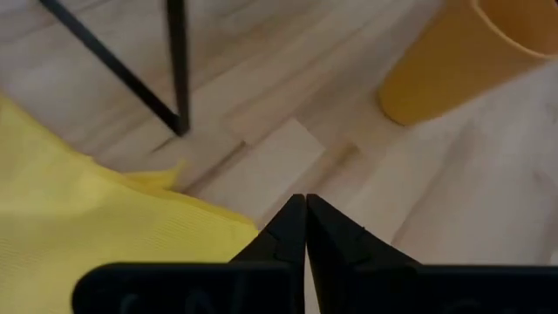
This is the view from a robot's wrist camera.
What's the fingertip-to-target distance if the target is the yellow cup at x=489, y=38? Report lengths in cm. Around 16.7 cm
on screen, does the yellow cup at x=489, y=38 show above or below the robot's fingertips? Above
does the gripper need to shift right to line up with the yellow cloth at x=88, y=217 No
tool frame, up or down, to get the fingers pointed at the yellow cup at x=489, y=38 Up
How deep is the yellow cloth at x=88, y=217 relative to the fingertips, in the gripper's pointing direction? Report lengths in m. Around 0.039 m
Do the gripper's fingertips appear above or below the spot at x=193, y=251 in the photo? Above
